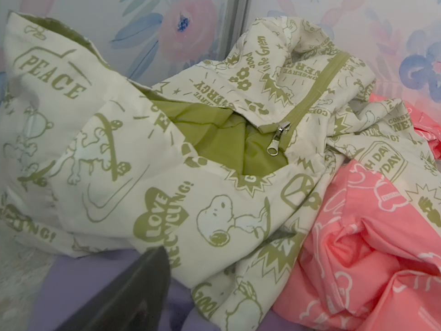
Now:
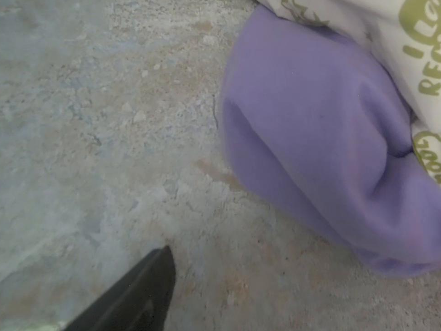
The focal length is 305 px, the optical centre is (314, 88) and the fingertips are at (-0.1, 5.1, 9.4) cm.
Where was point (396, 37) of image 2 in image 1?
[141, 245]
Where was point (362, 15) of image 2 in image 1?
[120, 239]
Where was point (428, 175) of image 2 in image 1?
[202, 317]
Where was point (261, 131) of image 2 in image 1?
out of view
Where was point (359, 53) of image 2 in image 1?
[131, 260]
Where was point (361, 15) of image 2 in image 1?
[119, 239]
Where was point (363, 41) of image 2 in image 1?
[136, 249]
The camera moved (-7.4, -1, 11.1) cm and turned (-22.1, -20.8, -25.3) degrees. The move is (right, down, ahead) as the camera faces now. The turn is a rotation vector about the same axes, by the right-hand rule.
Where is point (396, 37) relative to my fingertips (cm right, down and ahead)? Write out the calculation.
Match in image 1: (141, 245)
Lens distortion: small
Corrected for the turn = (141, 245) rotated by (22.1, 20.8, 25.3) degrees = (255, 59)
Disparity in x = 255 - 396 = -141 px
Pixels from centre = 255 - 314 = -59 px
Depth = (focal length * move right - pixels from centre * move ahead) / disparity = (305 * (-7.4) - (-59) * 11.1) / (-141) = (-2257 - (-654.9)) / (-141) = -1602.1 / (-141) = 11.4 cm
Right of the camera = (x - centre x) * depth / focal length = (396 - 314) * 11.4 / 305 = 3.1 cm
Down from the camera = (y - centre y) * depth / focal length = (37 - 88) * 11.4 / 305 = -1.9 cm
Offset = (right, down, depth) - fingertips = (3.1, -1.9, 11.4) - (-0.1, 5.1, 9.4) = (3.2, -7.0, 2.0) cm
Between the fingers? no
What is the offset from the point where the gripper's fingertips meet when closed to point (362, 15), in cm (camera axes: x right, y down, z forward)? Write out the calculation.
Match in image 1: (120, 239)
Lens distortion: small
Corrected for the turn = (120, 239) rotated by (22.1, 20.8, 25.3) degrees = (243, 47)
Disparity in x = 243 - 362 = -119 px
Pixels from centre = 243 - 314 = -71 px
Depth = (focal length * move right - pixels from centre * move ahead) / disparity = (305 * (-7.4) - (-71) * 11.1) / (-119) = (-2257 - (-788.1)) / (-119) = -1468.9 / (-119) = 12.3 cm
Right of the camera ~ 2.0 cm
Down from the camera ~ -2.8 cm
Offset = (right, down, depth) - fingertips = (2.0, -2.8, 12.3) - (-0.1, 5.1, 9.4) = (2.1, -7.9, 2.9) cm
Between the fingers? no
